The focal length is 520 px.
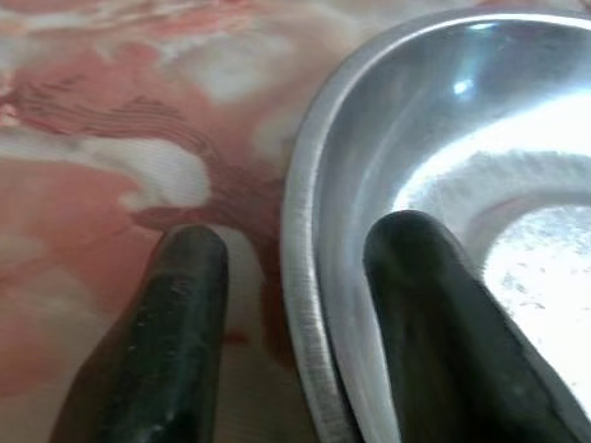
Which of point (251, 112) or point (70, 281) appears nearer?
point (70, 281)

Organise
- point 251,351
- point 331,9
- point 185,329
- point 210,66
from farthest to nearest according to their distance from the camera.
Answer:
point 331,9 > point 210,66 > point 251,351 > point 185,329

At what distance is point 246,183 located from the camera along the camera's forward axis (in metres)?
0.136

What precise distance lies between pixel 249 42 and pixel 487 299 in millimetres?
127

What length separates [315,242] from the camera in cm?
9.4

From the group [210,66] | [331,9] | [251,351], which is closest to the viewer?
[251,351]

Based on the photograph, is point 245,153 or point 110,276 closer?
point 110,276

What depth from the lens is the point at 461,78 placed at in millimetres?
151

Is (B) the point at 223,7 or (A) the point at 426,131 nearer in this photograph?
(A) the point at 426,131

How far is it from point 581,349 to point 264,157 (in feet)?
0.305

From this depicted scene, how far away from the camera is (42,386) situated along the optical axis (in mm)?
97

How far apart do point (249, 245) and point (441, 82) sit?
73 mm

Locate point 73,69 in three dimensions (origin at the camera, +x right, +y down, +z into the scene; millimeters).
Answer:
(-65, -45, 148)

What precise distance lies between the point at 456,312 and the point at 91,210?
3.47 inches

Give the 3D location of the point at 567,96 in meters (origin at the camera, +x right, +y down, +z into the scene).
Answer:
(0.084, -0.039, 0.164)

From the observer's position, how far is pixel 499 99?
159 mm

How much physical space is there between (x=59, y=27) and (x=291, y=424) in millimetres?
137

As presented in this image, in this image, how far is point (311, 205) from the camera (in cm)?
9.9

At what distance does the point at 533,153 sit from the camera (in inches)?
6.34

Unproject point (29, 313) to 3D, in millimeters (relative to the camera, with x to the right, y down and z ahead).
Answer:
(-55, 19, 104)

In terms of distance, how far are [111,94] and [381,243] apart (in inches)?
3.69

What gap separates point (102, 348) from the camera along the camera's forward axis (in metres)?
0.074

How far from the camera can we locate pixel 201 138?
142 millimetres
